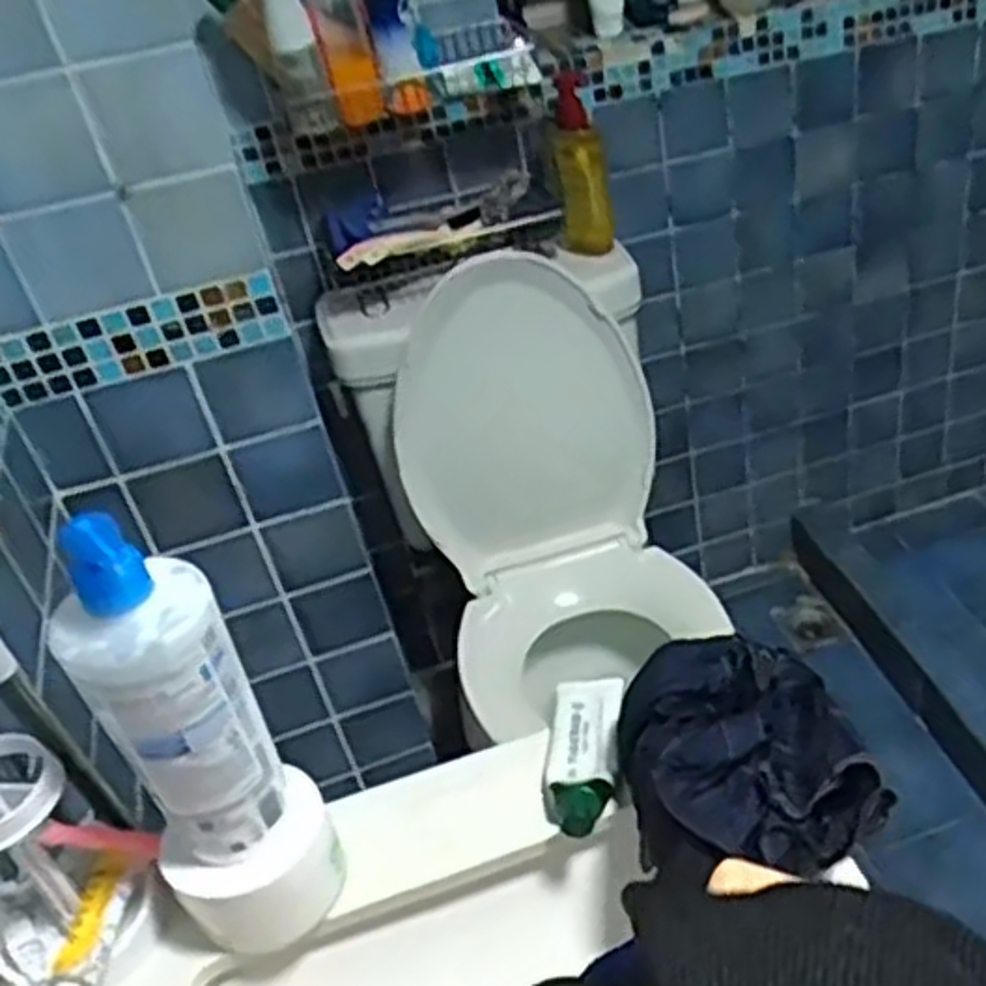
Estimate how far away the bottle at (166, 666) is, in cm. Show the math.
Edge pixels: (70, 517), (266, 833)
Real span: about 18.1 cm
Span in the image = sqrt((266 - 70)^2 + (833 - 517)^2) = 372 px
Focal length: about 1110 px
Depth = focal length * real span / span in the image = 1110 * 18.1 / 372 = 54.0 cm
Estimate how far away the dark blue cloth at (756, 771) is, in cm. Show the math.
Edge pixels: (617, 769), (878, 769)
Real span: about 14.7 cm
Span in the image = 878 - 617 = 261 px
Depth = focal length * real span / span in the image = 1110 * 14.7 / 261 = 62.5 cm
